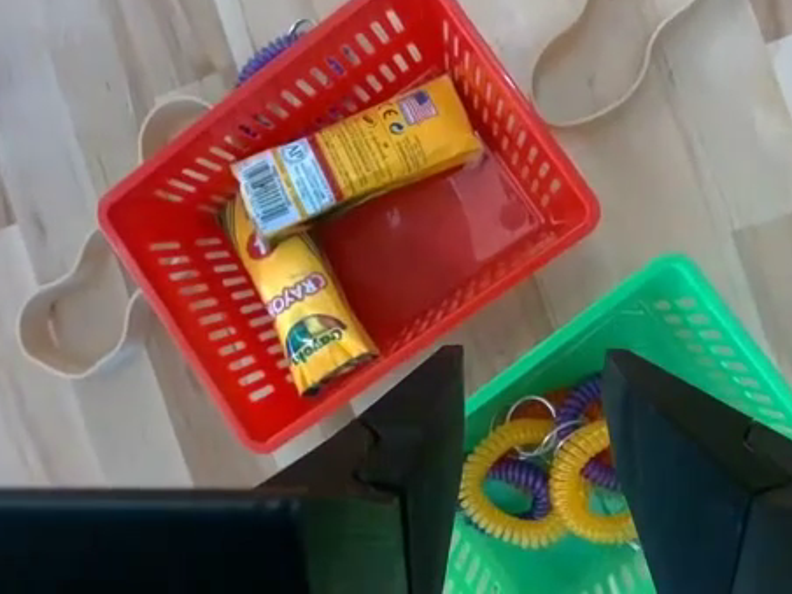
> which direction should the gripper slide sideways so it gets closer to the red basket @ (431, 249)?
left
> Which direction must the green basket @ (661, 316) be moved, horizontally, to be centred in the photograph?
left
> If the robot's other arm moved the small packet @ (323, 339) into line with this gripper, toward which side of the image would it move it?
right
> To put the red basket @ (431, 249) at the small packet, which way in the frame must it move? Answer with up or down.
down
